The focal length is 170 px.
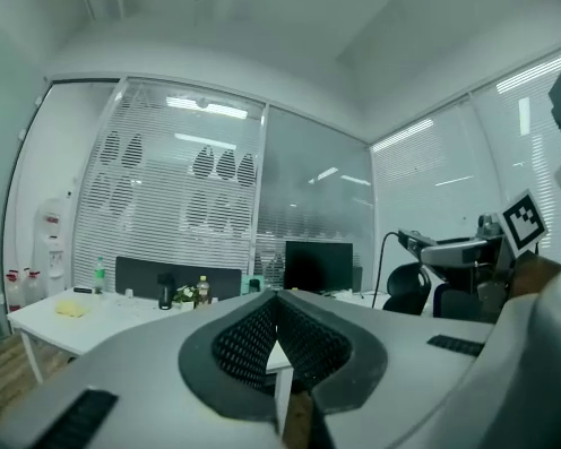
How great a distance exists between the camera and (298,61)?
1601 millimetres

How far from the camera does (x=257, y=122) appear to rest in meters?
1.351

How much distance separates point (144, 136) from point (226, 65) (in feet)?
3.545

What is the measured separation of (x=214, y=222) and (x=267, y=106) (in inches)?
45.40

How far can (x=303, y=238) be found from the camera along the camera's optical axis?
1448 millimetres

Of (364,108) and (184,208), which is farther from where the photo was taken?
(364,108)

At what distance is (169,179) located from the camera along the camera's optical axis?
1.049 meters

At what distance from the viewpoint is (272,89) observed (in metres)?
1.420

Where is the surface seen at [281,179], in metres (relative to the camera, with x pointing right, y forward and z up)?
(0.006, 1.397, 0.379)

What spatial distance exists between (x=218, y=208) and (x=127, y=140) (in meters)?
0.895

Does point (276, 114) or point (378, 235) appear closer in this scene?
point (276, 114)

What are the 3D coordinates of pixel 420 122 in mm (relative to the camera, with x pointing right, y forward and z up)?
(1490, 1336, 1029)

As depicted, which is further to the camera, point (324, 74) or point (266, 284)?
point (324, 74)

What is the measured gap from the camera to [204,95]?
1155 millimetres

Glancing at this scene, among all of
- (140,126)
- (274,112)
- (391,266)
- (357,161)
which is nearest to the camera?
(140,126)

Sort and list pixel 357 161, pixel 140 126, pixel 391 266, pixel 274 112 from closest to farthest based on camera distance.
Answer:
1. pixel 140 126
2. pixel 274 112
3. pixel 391 266
4. pixel 357 161

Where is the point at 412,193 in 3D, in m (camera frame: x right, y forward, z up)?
(1.335, 1.483, 0.282)

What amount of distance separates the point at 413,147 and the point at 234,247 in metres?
1.997

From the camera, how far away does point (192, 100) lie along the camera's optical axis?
111.7cm

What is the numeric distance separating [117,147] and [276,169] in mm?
1283

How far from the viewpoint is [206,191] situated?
1159 mm

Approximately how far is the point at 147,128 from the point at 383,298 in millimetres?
2461

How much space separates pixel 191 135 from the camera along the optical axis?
3.677 ft
